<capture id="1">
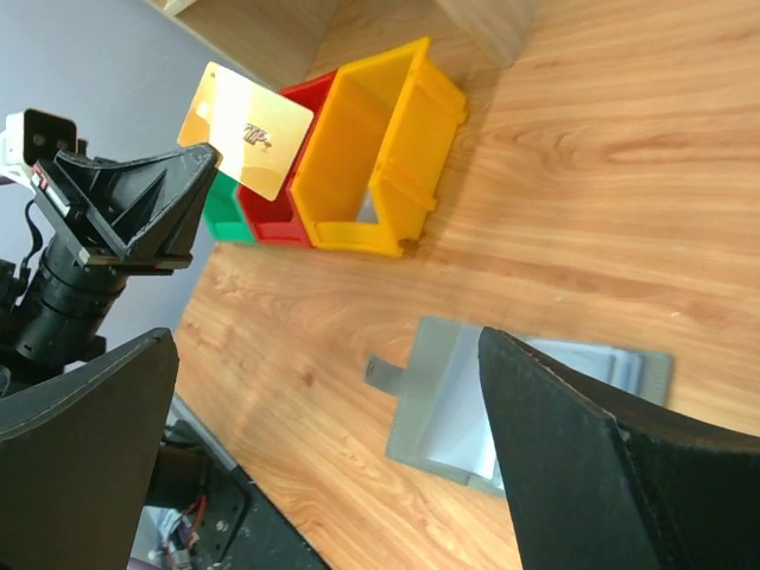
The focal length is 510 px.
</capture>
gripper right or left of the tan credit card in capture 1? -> right
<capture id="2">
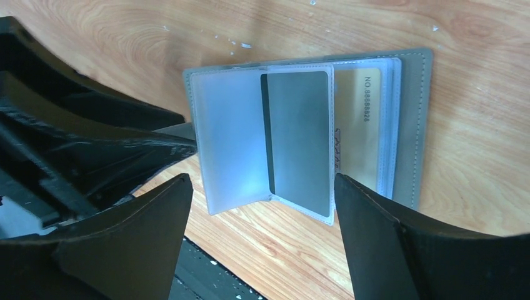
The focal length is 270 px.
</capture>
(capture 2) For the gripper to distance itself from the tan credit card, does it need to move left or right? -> left
